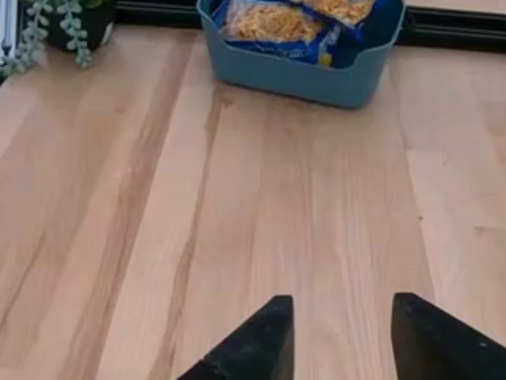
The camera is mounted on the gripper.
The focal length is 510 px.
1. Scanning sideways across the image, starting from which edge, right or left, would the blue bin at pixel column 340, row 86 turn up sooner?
right
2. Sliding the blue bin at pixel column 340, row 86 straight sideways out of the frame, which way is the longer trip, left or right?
left
